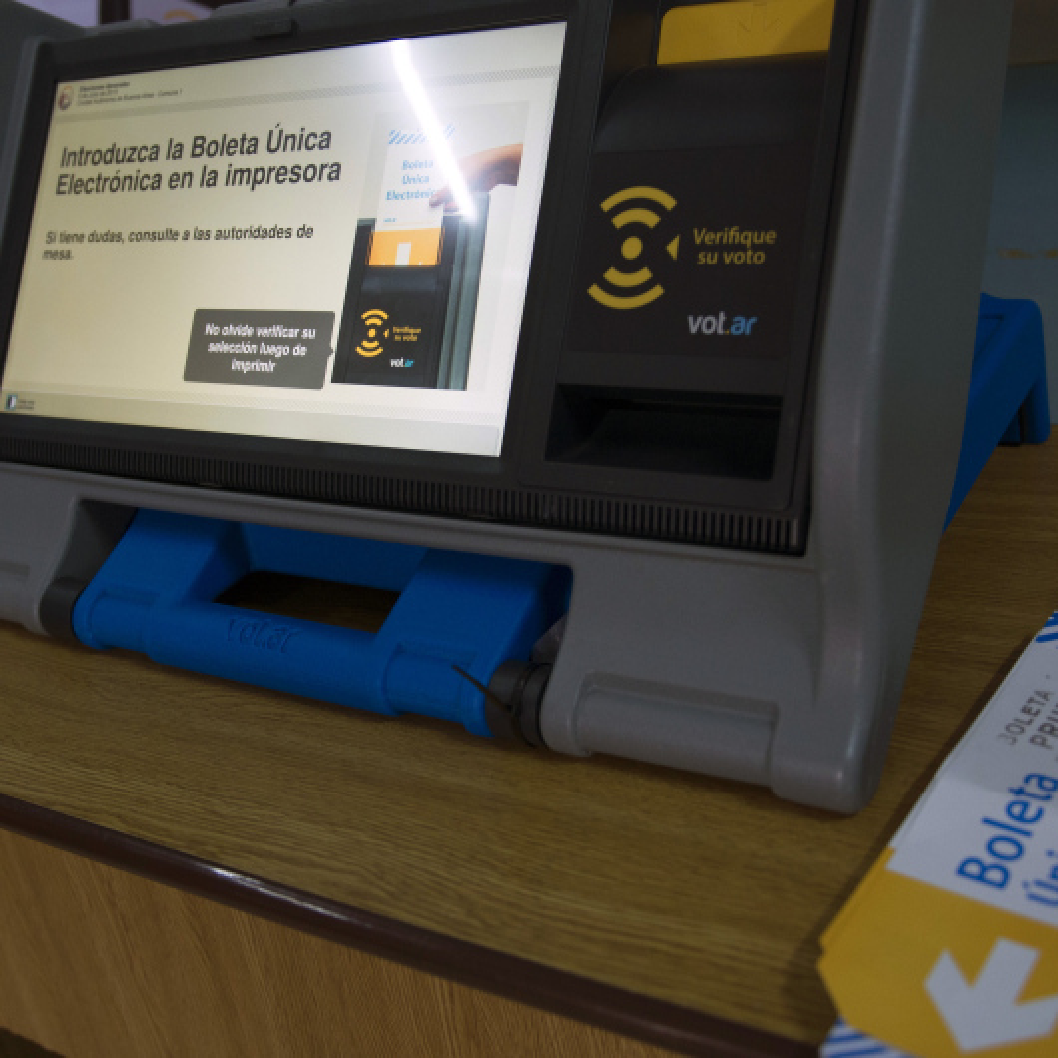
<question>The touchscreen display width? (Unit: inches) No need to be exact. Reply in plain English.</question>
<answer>Around 12 inches across.</answer>
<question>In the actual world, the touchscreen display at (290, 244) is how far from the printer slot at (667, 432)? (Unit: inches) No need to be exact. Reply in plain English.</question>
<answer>Approximately 9 inches.</answer>
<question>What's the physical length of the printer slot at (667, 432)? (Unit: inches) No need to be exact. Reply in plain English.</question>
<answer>I make the printer slot at (667, 432) about 4 inches.</answer>
